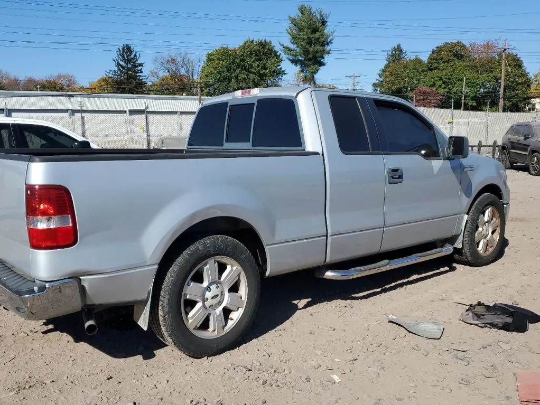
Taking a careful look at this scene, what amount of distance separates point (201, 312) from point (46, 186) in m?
1.37

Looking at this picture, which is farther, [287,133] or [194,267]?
[287,133]

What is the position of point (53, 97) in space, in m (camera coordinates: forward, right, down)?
(37.64, -15.51, -7.52)

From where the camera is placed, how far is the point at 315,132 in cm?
439

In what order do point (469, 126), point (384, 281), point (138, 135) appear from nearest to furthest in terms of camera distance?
point (384, 281)
point (138, 135)
point (469, 126)

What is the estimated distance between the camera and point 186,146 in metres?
5.82

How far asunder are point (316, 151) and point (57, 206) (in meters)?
2.14

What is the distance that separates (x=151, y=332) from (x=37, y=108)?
3474 cm

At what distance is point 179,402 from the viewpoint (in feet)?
10.5

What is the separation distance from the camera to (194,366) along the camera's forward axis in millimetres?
3650

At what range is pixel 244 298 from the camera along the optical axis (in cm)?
390

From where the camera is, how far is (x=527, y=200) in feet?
39.5

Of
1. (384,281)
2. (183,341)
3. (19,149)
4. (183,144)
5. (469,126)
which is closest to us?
(183,341)

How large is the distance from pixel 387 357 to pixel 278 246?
1128mm

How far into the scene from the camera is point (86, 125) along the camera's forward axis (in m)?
23.1

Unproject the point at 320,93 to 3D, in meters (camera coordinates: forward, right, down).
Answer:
(4.61, 0.43, -0.93)

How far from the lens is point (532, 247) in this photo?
7.37 m

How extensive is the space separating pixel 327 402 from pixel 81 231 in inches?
71.0

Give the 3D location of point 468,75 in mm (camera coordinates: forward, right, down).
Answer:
(69419, 25089, -16034)

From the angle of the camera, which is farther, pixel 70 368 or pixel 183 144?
pixel 183 144

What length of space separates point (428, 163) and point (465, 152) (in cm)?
54

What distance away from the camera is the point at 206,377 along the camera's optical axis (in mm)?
3503

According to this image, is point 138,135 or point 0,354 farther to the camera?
point 138,135
